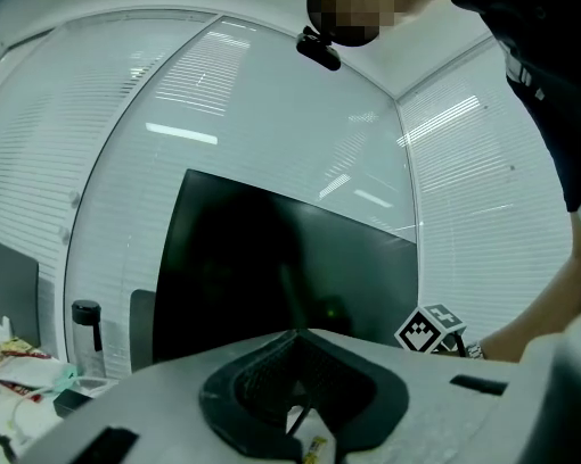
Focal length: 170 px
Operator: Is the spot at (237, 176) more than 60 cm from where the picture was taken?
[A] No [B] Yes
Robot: [A]
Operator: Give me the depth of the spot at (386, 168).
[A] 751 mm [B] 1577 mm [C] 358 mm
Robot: [A]
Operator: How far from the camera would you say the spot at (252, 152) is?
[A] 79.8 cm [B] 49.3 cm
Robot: [B]
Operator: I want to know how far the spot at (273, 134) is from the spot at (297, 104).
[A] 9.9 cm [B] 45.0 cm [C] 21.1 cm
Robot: [C]
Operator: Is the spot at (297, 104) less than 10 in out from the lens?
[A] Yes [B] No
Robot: [B]
